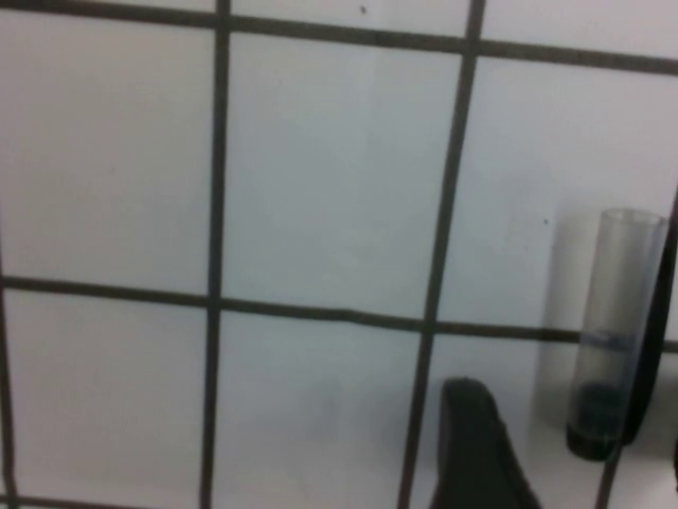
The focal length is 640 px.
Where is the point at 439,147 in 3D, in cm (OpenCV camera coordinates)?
(3.3, -3.6, 20.0)

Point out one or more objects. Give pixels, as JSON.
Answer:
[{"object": "short clear-and-black cap", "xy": [609, 339]}]

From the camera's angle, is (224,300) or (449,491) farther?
(224,300)

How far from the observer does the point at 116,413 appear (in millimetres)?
230

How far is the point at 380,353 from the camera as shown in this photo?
0.706 feet

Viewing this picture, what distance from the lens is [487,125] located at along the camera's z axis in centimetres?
19.6

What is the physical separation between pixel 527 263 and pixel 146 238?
0.126 metres

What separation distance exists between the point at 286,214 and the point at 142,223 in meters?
0.048

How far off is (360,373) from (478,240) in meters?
0.059

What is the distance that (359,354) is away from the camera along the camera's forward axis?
0.702ft

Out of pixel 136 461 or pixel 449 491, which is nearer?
pixel 449 491

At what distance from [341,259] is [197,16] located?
8.5cm

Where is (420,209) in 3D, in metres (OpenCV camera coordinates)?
(0.027, -0.017, 0.206)

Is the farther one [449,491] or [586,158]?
[586,158]

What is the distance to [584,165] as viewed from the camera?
200 mm

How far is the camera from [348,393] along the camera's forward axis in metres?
0.217

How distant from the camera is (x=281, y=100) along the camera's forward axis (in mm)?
197

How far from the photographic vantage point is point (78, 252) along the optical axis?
0.216 metres
